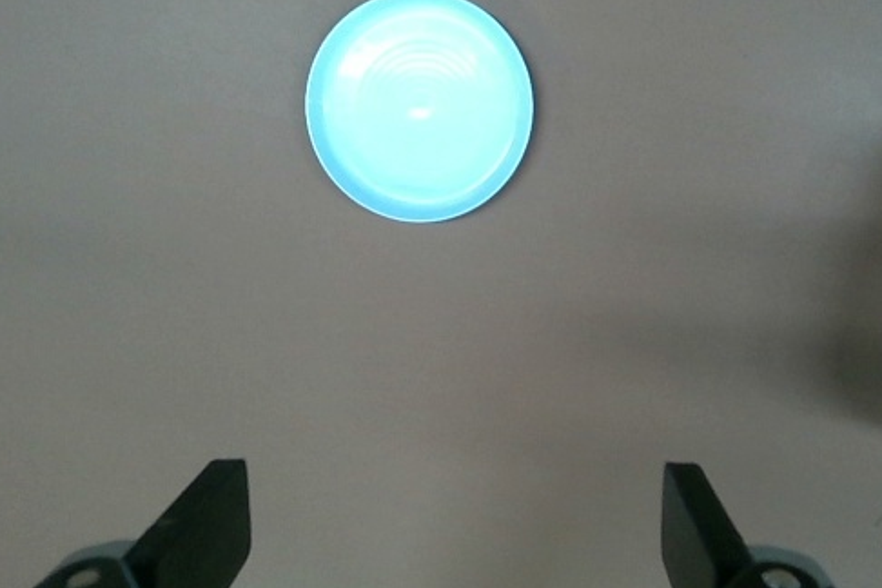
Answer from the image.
Q: To aim at the light blue plate at [418, 106], where should the TCP go, across and up or down?
(A) 6 cm to the left / 13 cm up (B) 6 cm to the left / 13 cm down (C) 6 cm to the right / 13 cm up (D) 6 cm to the right / 13 cm down
A: A
Q: What's the camera's distance to the light blue plate at [418, 106]?
(A) 99 cm (B) 58 cm (C) 19 cm (D) 34 cm
A: B
